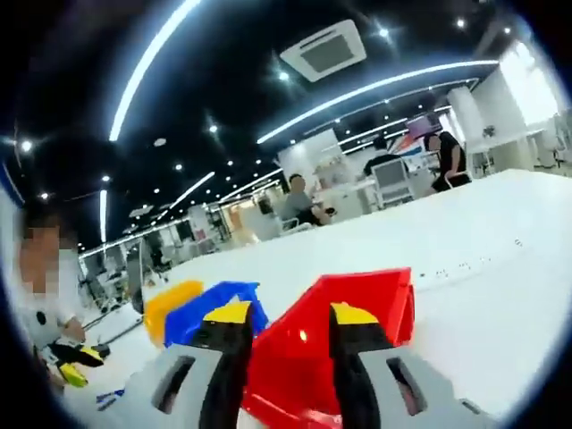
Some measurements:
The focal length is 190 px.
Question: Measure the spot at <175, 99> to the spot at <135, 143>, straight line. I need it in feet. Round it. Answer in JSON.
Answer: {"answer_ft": 4}

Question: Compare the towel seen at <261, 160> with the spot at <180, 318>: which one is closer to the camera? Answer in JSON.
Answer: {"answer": null}

